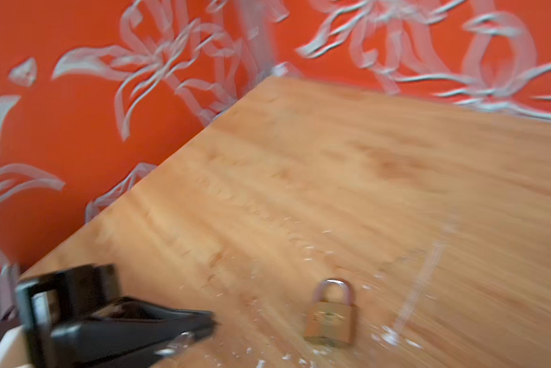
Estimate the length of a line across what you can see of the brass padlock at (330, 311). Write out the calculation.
Actual size ≈ 4.7 cm
Edge pixels: (309, 308), (354, 315)
Apparent size = √((354 - 309)² + (315 - 308)²) = 46 px
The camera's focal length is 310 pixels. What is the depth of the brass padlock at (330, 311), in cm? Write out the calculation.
Distance = focal length × actual size / apparent size = 310 × 4.7 / 46 = 31.7 cm
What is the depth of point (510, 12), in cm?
40.4
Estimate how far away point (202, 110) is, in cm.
77.7
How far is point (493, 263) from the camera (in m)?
0.325
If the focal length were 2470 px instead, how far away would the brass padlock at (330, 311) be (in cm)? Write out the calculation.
Distance = focal length × actual size / apparent size = 2470 × 4.7 / 46 = 252.4 cm
